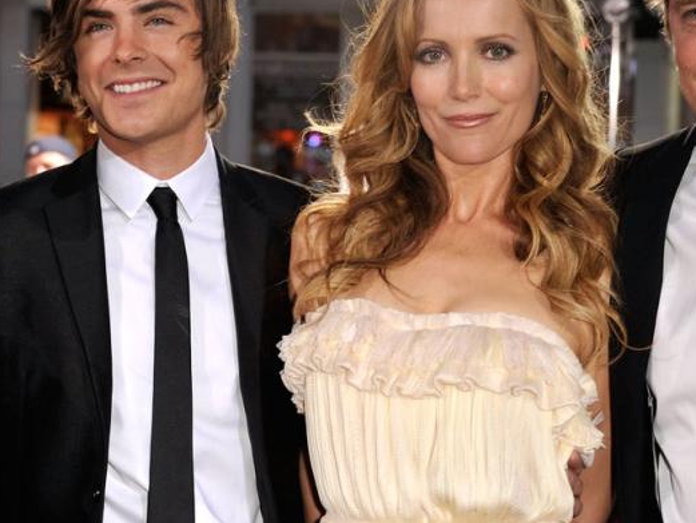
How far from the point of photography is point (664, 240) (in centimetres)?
257

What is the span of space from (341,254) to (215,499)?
0.56 m

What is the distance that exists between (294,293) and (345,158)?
0.36m

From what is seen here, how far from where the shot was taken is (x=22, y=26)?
1565cm

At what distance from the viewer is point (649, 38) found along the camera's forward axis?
605 inches

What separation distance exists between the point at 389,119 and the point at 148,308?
0.67 meters

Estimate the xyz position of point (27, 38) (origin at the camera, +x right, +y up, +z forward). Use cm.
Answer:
(-402, 280, 1581)

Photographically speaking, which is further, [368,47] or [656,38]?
[656,38]

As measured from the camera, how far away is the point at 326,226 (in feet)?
8.92

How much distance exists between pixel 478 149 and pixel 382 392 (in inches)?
21.6

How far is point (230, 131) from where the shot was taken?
15.9m

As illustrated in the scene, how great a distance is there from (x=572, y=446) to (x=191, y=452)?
2.38 ft

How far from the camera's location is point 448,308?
2510 millimetres

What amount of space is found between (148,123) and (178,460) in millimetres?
695

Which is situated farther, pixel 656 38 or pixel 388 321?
pixel 656 38

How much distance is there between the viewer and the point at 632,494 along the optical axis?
2.55m

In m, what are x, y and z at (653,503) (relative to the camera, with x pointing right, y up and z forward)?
(0.61, -0.48, 2.55)

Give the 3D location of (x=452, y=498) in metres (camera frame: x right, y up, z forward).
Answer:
(0.19, -0.43, 2.36)

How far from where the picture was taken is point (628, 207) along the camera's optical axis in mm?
2644

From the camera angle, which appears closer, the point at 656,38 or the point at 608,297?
the point at 608,297

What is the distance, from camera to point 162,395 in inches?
97.4
